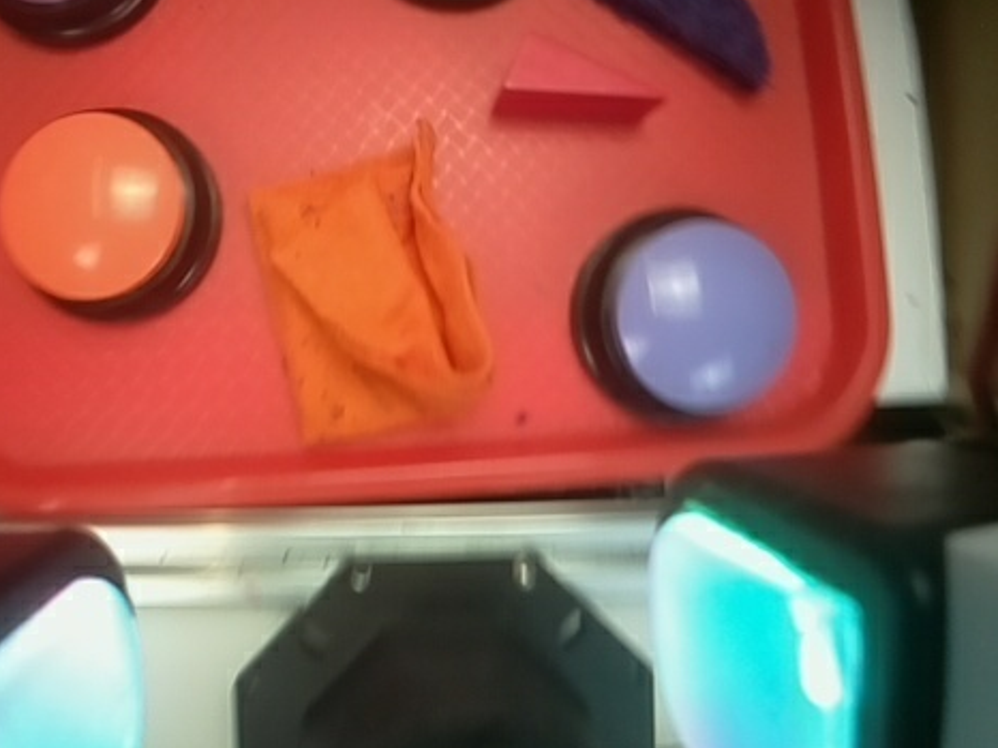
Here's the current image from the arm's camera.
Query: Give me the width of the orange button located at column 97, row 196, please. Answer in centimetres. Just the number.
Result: 7.2
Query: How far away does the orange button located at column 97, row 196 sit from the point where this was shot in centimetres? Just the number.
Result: 25.9
